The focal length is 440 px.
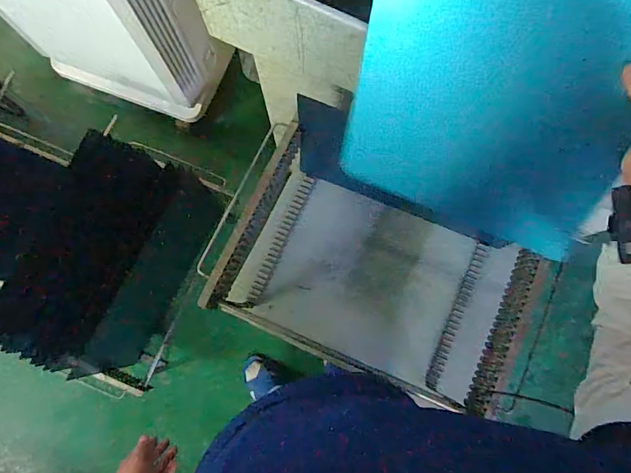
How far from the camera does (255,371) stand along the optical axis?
146.4 centimetres

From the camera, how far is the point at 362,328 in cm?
109.8

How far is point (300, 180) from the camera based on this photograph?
1.06 meters

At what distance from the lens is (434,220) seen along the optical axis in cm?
105.9

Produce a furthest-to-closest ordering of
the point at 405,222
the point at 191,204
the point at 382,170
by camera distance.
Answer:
the point at 191,204, the point at 405,222, the point at 382,170

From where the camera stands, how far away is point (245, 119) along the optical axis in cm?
164.9

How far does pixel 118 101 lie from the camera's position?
65.64 inches

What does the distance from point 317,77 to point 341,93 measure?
0.05m

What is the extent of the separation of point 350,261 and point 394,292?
5.18 inches

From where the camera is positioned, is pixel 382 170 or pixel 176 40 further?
pixel 176 40

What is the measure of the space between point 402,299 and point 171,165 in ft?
2.54

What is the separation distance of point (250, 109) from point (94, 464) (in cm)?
133.2

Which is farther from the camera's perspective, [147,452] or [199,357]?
[199,357]

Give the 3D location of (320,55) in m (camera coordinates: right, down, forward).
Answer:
(0.007, -0.287, 0.702)

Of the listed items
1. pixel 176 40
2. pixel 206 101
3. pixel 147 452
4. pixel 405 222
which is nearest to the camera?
pixel 147 452

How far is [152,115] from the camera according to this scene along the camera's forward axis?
1664 mm

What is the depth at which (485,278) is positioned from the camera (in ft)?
3.27

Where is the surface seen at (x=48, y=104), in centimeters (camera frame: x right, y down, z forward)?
(-107.7, -53.2, 178.4)

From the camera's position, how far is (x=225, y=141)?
5.505 feet

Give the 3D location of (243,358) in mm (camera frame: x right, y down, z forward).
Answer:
(-238, 406, 1469)

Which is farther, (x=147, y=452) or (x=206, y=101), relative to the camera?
(x=206, y=101)

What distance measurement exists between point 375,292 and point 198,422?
2.645ft

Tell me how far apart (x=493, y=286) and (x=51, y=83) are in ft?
5.96
